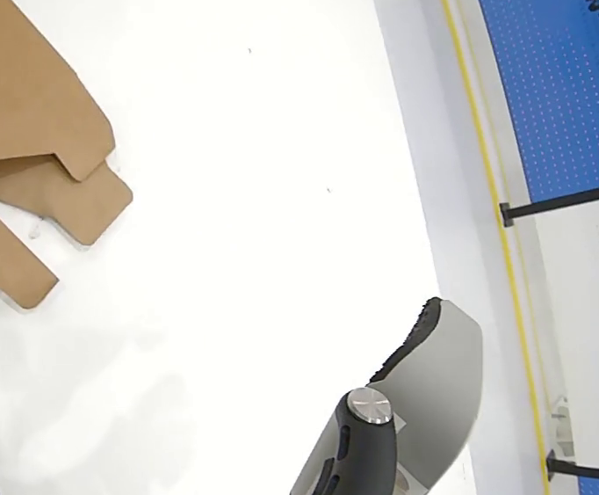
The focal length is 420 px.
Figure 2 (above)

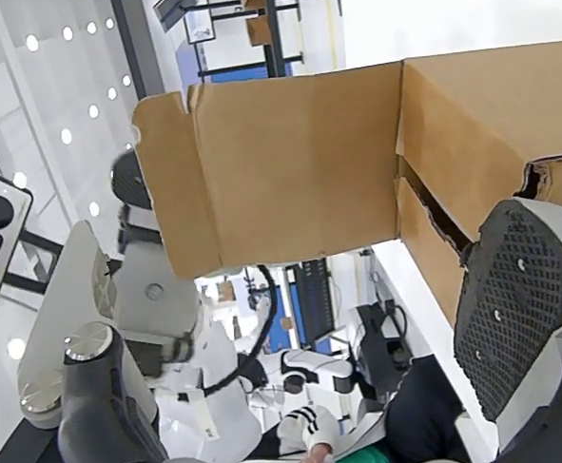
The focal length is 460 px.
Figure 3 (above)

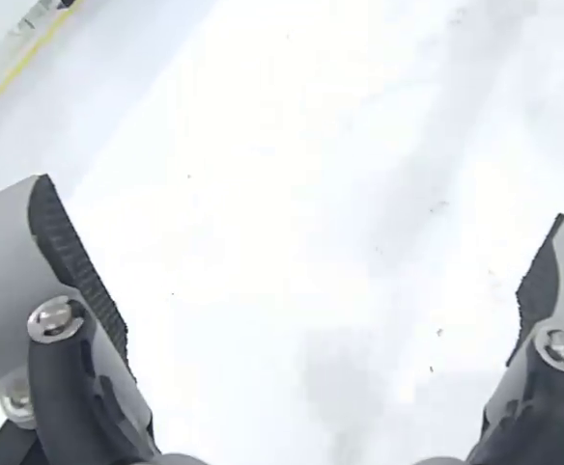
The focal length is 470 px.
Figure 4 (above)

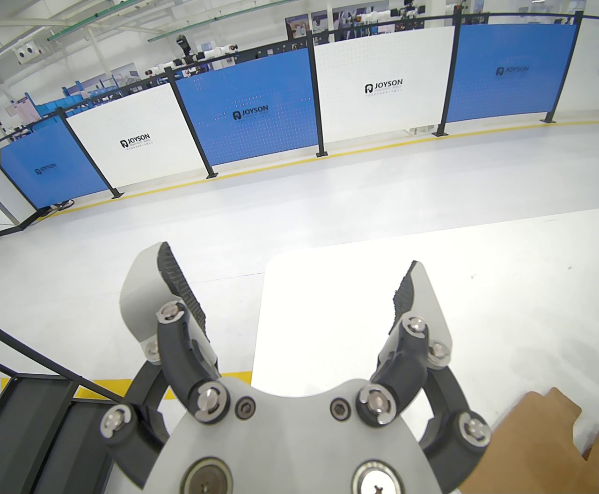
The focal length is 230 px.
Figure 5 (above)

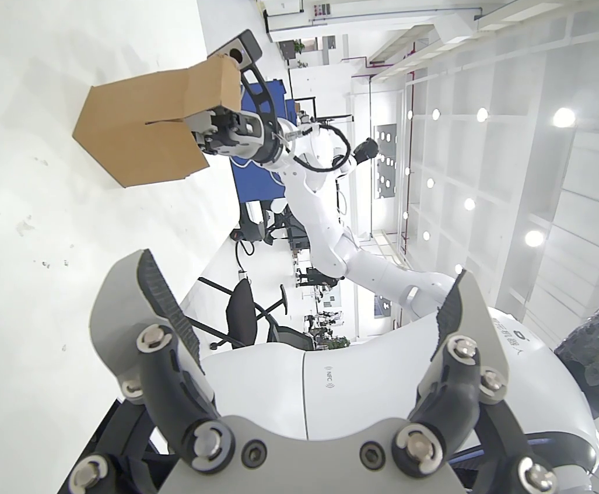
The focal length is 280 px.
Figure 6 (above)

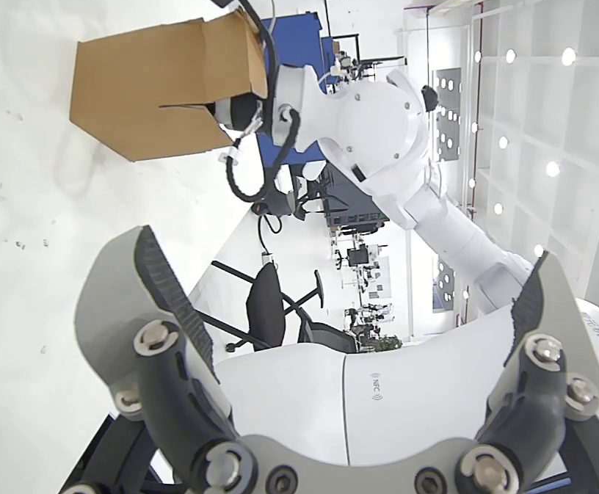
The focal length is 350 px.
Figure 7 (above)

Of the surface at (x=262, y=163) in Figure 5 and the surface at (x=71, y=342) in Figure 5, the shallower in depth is the surface at (x=71, y=342) in Figure 5.
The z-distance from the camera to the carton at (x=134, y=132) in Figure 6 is 29.1 centimeters.
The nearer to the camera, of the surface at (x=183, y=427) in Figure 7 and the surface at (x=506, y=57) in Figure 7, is the surface at (x=183, y=427) in Figure 7.
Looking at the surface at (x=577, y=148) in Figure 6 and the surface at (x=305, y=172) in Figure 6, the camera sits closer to the surface at (x=305, y=172) in Figure 6.
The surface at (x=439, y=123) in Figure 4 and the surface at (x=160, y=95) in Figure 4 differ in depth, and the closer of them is the surface at (x=439, y=123) in Figure 4.
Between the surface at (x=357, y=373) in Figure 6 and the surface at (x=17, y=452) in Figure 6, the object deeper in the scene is the surface at (x=357, y=373) in Figure 6.
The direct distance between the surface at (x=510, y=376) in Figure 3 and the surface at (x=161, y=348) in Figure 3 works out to 18.4 centimeters.
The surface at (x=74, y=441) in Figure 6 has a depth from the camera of 23.8 centimeters.
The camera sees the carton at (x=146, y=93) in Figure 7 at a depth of 30.8 centimeters.
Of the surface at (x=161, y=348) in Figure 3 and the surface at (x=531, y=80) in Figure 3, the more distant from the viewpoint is the surface at (x=161, y=348) in Figure 3.
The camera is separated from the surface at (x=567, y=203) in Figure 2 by 246.6 centimeters.
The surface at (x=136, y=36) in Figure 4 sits 212.5 centimeters from the camera.
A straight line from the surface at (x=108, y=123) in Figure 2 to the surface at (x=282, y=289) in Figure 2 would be 15.4 centimeters long.
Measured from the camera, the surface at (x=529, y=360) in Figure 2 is 255.5 centimeters away.
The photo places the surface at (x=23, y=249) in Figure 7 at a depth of 26.4 centimeters.
